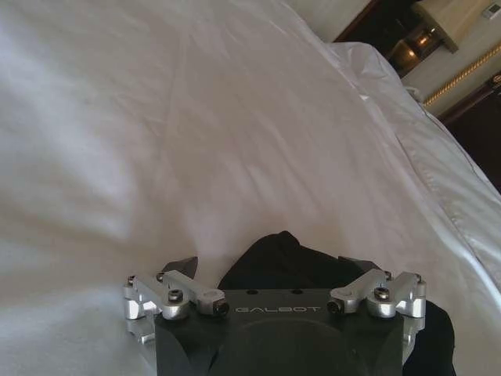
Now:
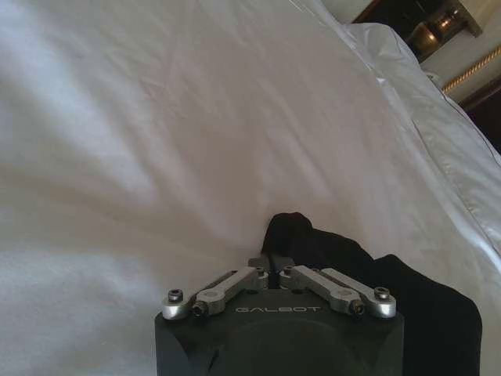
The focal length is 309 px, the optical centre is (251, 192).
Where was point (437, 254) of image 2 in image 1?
[423, 266]
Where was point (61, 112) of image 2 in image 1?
[73, 154]
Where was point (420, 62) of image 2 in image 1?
[402, 77]
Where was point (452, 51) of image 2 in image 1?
[432, 66]
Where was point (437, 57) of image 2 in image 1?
[417, 72]
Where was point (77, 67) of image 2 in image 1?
[85, 111]
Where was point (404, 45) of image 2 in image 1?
[385, 62]
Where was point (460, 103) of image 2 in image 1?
[440, 116]
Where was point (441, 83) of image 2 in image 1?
[423, 96]
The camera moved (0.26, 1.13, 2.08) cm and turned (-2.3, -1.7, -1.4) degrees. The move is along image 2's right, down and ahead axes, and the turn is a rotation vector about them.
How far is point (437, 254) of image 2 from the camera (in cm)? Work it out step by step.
Match in image 1: (423, 266)
Lens distortion: small
With the camera's turn undone = (423, 266) rotated by (2.3, 1.7, 1.4) degrees = (432, 258)
Disparity in x = 432 - 437 = -5 px, too small to triangulate
Estimated depth ≈ 48.1 cm
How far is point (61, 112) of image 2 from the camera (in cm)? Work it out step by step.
Match in image 1: (73, 154)
Lens distortion: small
With the camera's turn undone = (73, 154) rotated by (2.3, 1.7, 1.4) degrees = (85, 138)
Disparity in y = 138 - 112 = 26 px
Pixels from centre = 138 - 192 = -54 px
Depth = (focal length × move down - pixels from centre × move ahead) / disparity = (309 × 1.13 - (-54) × 2.08) / 26 = (349.17 - (-112.32)) / 26 = 461.49 / 26 = 17.7 cm
